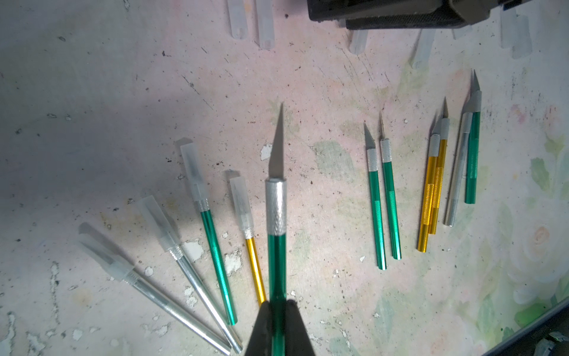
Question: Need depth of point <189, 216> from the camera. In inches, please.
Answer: 6.2 in

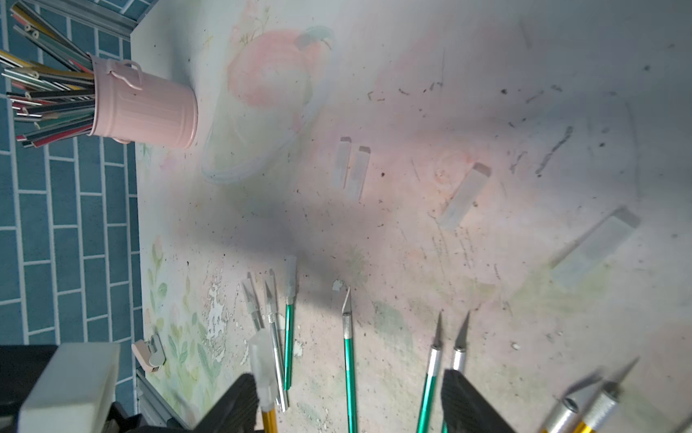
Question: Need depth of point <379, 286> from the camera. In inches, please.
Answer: 9.2 in

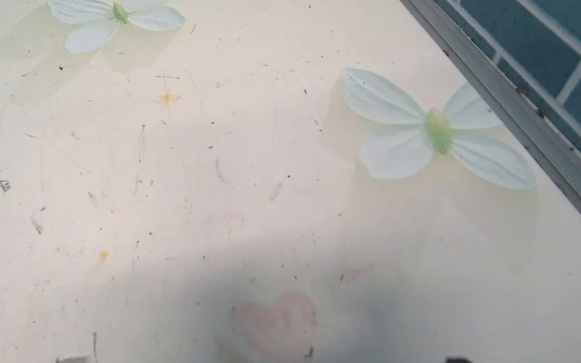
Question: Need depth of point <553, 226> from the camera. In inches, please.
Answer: 8.3 in

